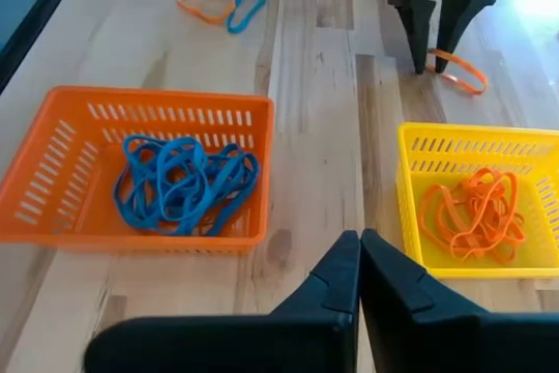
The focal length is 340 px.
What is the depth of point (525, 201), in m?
0.291
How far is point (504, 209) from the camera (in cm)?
26.9
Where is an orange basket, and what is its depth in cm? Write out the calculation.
Position in the image: (56, 211)
Opposite edges: (10, 165), (268, 176)
Size in the image = sqrt((268 - 10)^2 + (176 - 165)^2) = 258 px
Physical size: about 15.2 cm
Depth = focal length * physical size / size in the image = 340 * 15.2 / 258 = 20.0 cm
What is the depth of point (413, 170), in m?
0.285
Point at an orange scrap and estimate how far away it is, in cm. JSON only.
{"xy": [474, 237], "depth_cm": 25.7}
